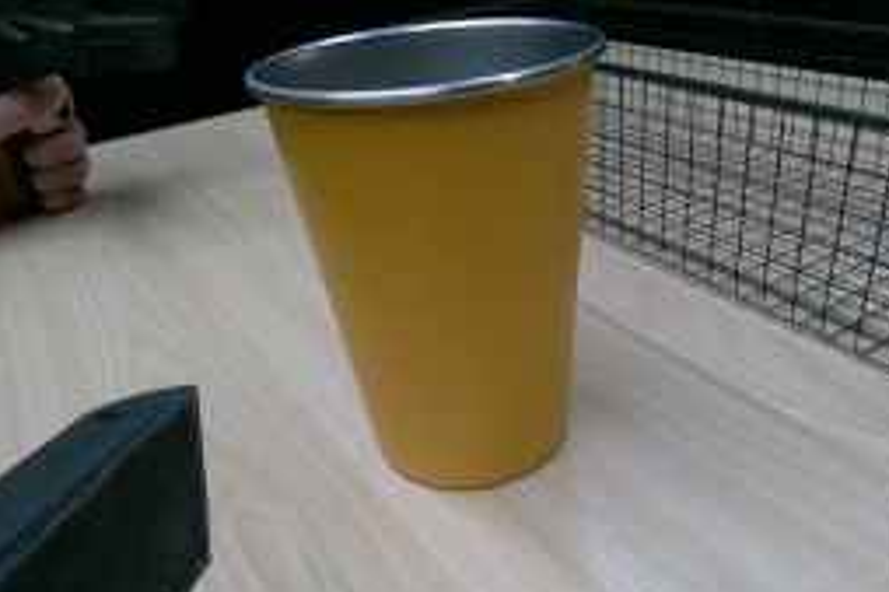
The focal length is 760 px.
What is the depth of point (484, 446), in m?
0.206
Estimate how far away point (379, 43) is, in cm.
21.5
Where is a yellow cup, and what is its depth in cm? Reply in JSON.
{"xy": [425, 113], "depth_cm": 15.0}
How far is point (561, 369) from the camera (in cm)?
21.1
